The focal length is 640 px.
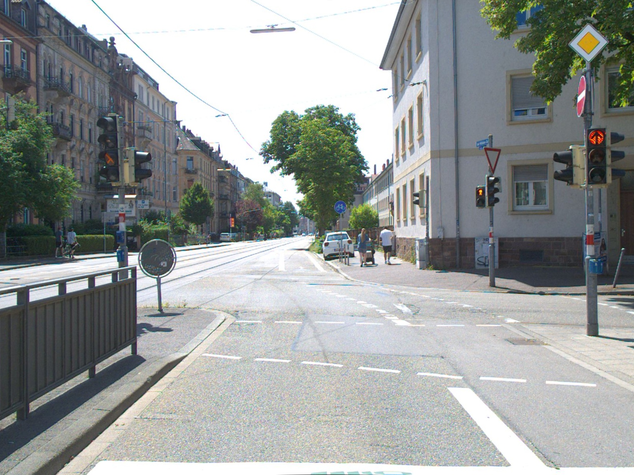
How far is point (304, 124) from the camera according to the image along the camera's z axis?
52080mm

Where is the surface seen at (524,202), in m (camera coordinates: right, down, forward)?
(7.32, -1.20, 22.52)

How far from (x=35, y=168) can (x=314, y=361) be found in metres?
34.0

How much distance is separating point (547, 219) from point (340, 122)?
42.5 meters

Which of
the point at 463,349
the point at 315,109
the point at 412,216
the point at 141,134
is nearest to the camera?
the point at 463,349

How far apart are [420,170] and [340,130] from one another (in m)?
38.9

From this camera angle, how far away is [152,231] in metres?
59.7

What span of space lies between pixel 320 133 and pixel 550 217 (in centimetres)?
3224

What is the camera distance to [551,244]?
21.7 m

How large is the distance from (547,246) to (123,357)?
57.9 feet

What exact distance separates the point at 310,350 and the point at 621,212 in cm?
1674

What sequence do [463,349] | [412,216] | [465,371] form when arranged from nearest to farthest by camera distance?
1. [465,371]
2. [463,349]
3. [412,216]

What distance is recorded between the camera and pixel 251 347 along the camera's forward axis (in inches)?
344

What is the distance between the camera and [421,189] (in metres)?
23.3

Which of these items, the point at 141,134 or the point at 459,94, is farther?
the point at 141,134

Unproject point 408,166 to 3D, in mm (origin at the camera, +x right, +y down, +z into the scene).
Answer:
(4207, -3121, 29303)

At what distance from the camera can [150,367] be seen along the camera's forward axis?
22.3 feet

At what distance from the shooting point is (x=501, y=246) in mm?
22397

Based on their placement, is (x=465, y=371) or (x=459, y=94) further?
(x=459, y=94)

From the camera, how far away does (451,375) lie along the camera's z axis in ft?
23.3

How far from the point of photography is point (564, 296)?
15071mm

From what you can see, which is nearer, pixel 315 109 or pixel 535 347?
pixel 535 347

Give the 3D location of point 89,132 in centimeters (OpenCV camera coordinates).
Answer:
(-2192, -971, 6209)
